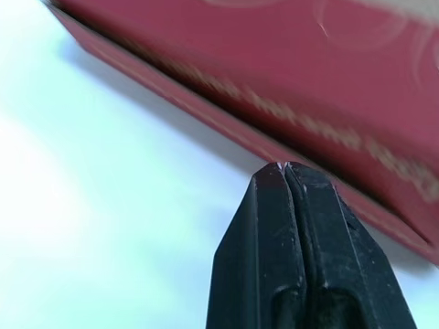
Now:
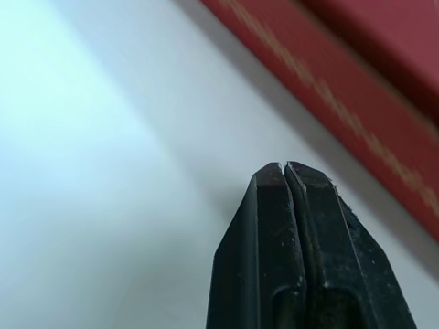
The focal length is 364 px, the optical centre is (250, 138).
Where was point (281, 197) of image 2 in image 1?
on the gripper
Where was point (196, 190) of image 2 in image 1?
[205, 222]
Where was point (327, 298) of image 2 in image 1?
on the gripper
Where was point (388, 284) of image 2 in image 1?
on the gripper
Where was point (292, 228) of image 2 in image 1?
on the gripper
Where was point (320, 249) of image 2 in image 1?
on the gripper
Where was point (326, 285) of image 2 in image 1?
on the gripper
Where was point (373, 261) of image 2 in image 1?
on the gripper
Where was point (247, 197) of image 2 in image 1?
on the gripper
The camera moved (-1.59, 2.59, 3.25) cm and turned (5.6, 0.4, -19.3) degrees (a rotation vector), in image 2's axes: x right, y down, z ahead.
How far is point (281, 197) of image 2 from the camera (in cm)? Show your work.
Same point in image 1: it moves with the camera, so can't triangulate
Depth ≈ 7.2 cm
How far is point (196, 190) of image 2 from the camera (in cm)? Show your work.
Same point in image 1: (205, 222)
Lens distortion: small
Corrected for the turn = (205, 222) rotated by (-5.6, -0.4, 19.3) degrees = (169, 239)
Parallax in y = 239 − 190 = 49 px
Pixels from centre = 239 − 138 = 101 px
Depth = (focal length × move down − pixels from centre × move ahead) ÷ parallax = (364 × 2.59 − 101 × 3.25) ÷ 49 = (942.76 − 328.25) ÷ 49 = 614.51 ÷ 49 = 12.5 cm
